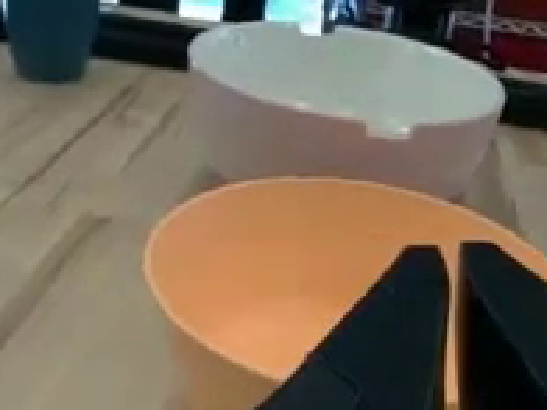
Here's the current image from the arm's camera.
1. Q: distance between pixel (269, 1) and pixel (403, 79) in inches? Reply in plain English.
Around 23.1 in.
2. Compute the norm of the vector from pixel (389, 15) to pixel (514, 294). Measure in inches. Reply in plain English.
I'd say 26.8 in.
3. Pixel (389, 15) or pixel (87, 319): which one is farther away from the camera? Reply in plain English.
Pixel (389, 15).
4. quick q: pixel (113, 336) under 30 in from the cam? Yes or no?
Yes.
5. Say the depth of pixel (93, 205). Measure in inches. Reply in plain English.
21.2 in, roughly.
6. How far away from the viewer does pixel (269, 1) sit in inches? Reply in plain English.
Looks like 44.5 in.
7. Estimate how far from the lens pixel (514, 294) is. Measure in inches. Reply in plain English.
It's 3.4 in away.
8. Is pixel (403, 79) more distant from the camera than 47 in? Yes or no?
No.
